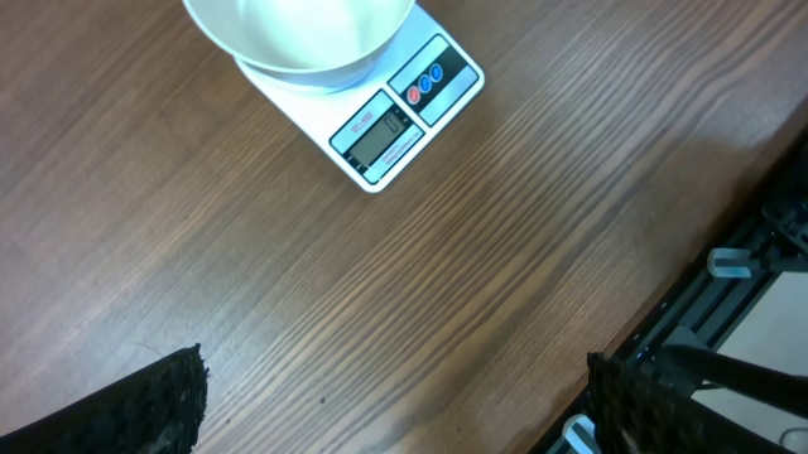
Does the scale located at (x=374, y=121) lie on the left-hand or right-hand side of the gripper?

I'd say left.

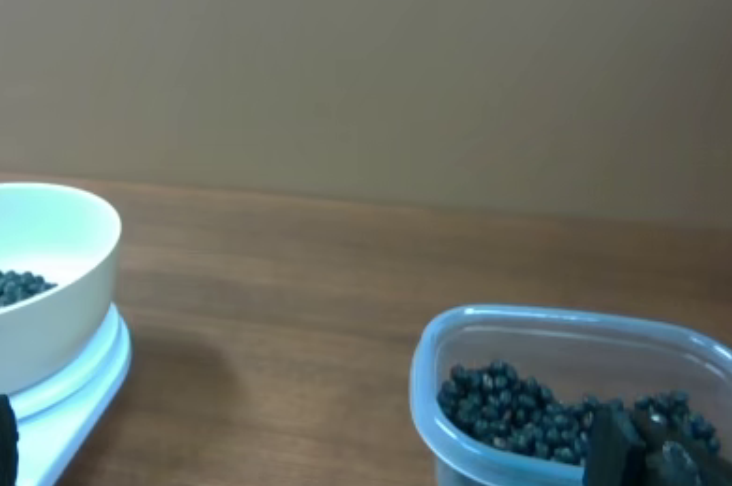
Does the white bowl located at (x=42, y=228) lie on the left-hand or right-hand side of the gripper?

I'd say left.

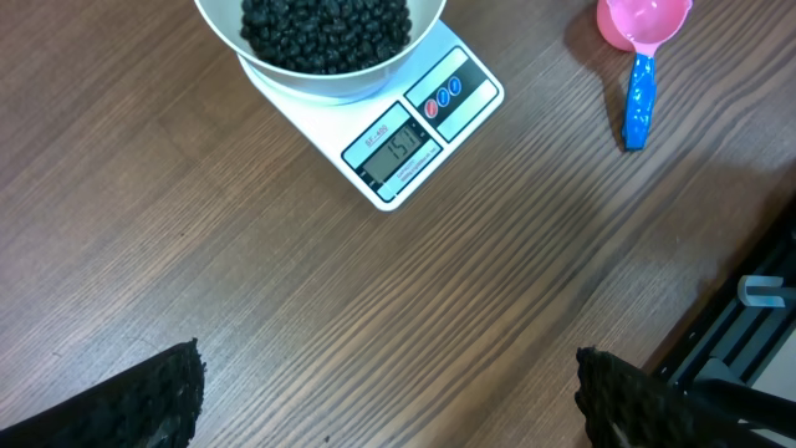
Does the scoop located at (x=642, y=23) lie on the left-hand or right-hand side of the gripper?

I'd say right.

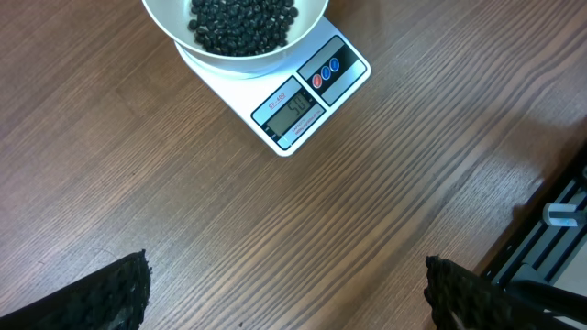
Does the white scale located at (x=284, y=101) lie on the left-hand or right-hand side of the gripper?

I'd say left.

